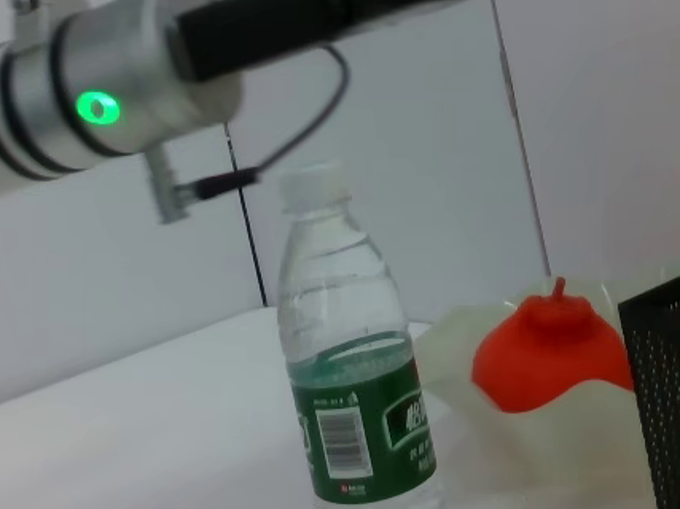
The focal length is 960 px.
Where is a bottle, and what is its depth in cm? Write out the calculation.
Position in the image: (343, 325)
Endpoints: (285, 356), (407, 330)
Apparent span = √((407 - 285)² + (356 - 330)²) = 125 px
Real span ≈ 5.7 cm
Depth = focal length × real span / apparent span = 960 × 5.7 / 125 = 43.8 cm
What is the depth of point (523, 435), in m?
0.45
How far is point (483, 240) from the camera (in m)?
0.73
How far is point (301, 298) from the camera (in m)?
0.44
